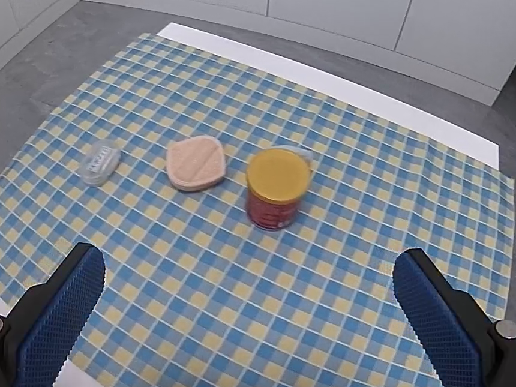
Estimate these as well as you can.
**Question:** What's the actual width across the yellow lid near (278,189)? In inches, please. Round it.
**Answer:** 2 inches.

**Question:** Compute the depth of the blue-and-yellow checked cloth near (245,308) in camera coordinates. In inches, please. Round it.
**Answer:** 12 inches.

**Question:** Across, is the pink rounded-square compact near (195,164) bigger than 4 inches?
**Answer:** No.

